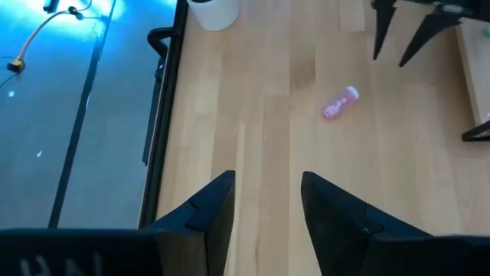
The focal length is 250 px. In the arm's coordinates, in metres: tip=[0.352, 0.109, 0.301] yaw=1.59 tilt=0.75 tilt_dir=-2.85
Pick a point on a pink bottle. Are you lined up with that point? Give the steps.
Pink bottle: at (349, 96)
Where the gripper would land if lowered straight down: (303, 221)
Error right in the picture ≈ 0.093 m
Error up in the picture ≈ 0.198 m
Picture right, in the arm's axes = (cos(yaw), sin(yaw)) = (cos(1.59), sin(1.59)) = (-0.019, 1.000)
Picture up, in the arm's axes = (-sin(yaw), cos(yaw)) = (-1.000, -0.019)
Move = error right * picture right + error up * picture up = 0.093 * (-0.019, 1.000) + 0.198 * (-1.000, -0.019) = (-0.200, 0.089) m
New position = tip + move = (0.352, 0.109) + (-0.200, 0.089) = (0.152, 0.198) m
Distance to move = sqrt((-0.200)^2 + 0.089^2) = 0.219 m
Lined up (within 0.02 m)? 0.219 >= 0.02, so no
